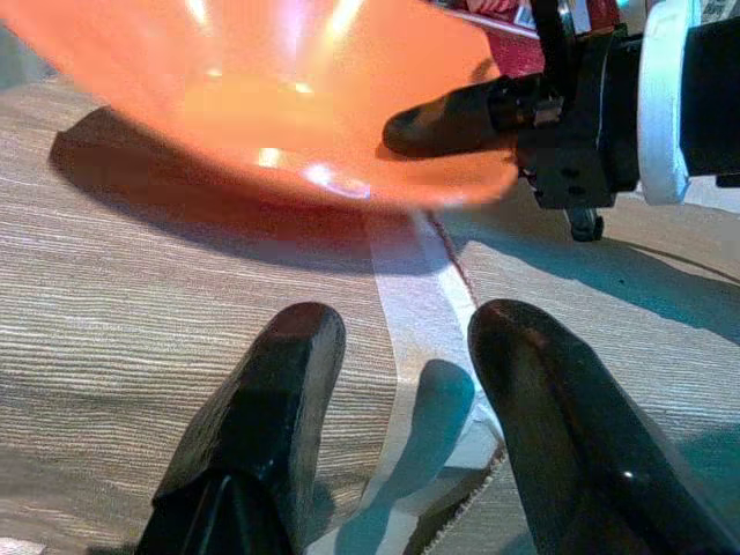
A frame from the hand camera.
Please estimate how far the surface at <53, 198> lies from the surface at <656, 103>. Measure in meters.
0.17
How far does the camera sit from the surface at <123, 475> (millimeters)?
110
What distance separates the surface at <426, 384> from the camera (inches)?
5
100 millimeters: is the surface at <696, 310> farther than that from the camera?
yes
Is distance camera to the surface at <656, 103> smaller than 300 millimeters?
yes
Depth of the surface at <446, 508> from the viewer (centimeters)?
15
